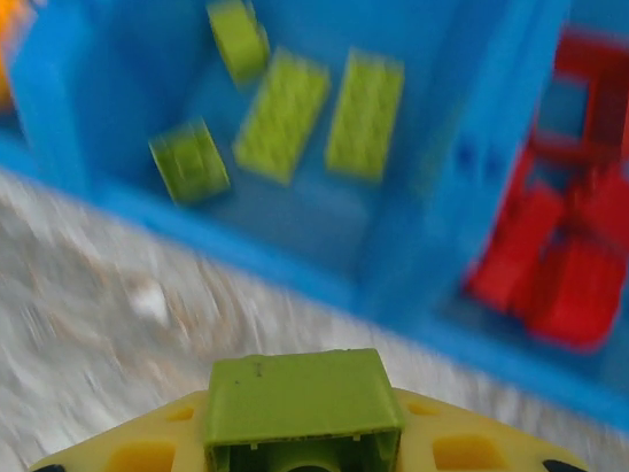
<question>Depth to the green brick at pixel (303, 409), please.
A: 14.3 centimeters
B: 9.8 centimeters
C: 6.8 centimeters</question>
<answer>C</answer>
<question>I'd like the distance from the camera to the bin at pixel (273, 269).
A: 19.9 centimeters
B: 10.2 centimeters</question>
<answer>A</answer>
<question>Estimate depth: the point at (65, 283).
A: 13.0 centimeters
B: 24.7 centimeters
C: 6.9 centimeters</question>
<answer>B</answer>
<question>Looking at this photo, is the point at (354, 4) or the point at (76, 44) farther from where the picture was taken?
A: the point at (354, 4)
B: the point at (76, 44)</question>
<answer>A</answer>
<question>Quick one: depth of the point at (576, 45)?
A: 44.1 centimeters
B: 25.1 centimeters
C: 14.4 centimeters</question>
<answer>B</answer>
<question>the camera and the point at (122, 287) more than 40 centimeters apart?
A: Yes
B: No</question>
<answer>B</answer>
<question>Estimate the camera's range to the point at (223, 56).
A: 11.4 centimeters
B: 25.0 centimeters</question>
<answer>B</answer>
